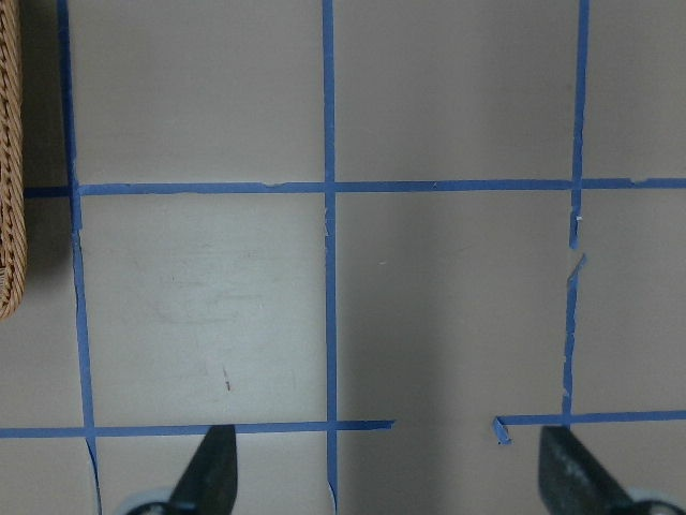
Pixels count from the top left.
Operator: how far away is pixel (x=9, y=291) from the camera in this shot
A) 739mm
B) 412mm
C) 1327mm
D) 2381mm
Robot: B
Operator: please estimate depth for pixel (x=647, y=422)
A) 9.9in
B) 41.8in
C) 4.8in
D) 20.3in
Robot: D
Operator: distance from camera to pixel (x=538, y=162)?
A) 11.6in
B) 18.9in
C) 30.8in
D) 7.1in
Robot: B
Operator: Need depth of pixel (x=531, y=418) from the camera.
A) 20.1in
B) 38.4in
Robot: A
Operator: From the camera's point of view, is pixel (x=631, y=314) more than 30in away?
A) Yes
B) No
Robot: B
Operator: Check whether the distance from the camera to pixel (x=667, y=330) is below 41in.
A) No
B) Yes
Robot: B
